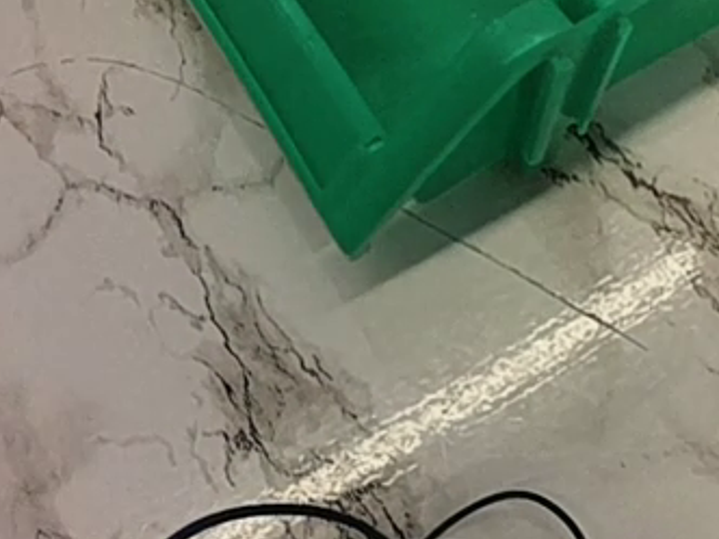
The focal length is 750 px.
Out of the spot at pixel (226, 304) and the spot at pixel (657, 505), the one further from the camera is the spot at pixel (226, 304).
The depth of the spot at pixel (702, 498) is 17 centimeters.
Measured from the camera, the spot at pixel (397, 392) is 19 centimeters away.
The distance between the lens and the spot at pixel (494, 263) is 19 centimeters.
